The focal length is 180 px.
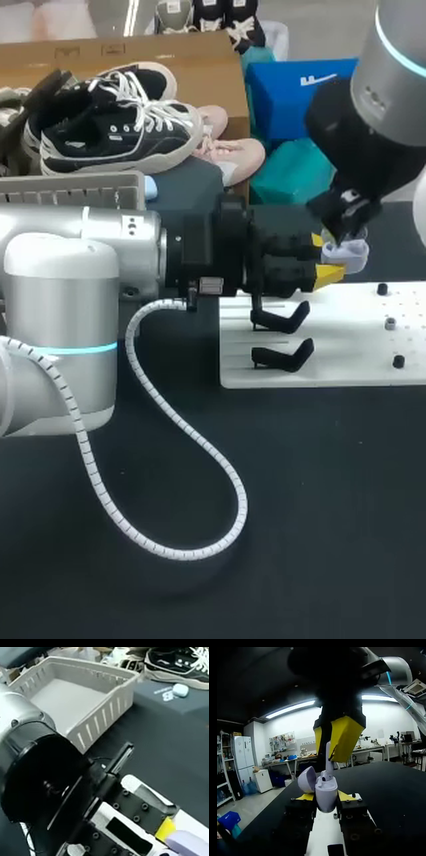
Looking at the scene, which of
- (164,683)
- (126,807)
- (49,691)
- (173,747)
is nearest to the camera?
(126,807)

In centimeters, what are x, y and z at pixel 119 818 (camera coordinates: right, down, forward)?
(2.0, 9.7, 25.9)

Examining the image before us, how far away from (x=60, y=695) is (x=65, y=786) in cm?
39.7

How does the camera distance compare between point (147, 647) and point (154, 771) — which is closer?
point (154, 771)

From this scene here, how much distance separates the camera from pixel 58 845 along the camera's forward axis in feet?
0.49

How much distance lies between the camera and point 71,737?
29.1 cm

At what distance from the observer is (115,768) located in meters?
0.17

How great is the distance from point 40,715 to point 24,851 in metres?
0.23

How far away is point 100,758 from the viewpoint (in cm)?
33.7

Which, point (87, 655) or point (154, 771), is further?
point (87, 655)

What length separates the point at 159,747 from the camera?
32.1cm

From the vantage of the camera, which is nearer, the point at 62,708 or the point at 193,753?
the point at 193,753

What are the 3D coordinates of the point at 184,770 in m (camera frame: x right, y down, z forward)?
(0.133, 0.030, 0.284)

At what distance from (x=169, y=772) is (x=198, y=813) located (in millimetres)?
83

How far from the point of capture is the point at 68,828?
0.15 m

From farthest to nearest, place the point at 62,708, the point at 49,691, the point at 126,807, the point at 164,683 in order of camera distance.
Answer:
the point at 164,683
the point at 49,691
the point at 62,708
the point at 126,807

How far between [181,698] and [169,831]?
541 mm

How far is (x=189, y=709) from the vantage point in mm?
533

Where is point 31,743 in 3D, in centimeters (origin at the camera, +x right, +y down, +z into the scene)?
(-4.4, -0.7, 10.5)

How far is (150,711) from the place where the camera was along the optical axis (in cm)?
38.0

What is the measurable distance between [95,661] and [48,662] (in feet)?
3.88

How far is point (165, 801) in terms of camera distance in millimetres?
258

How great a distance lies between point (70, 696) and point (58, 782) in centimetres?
38.2
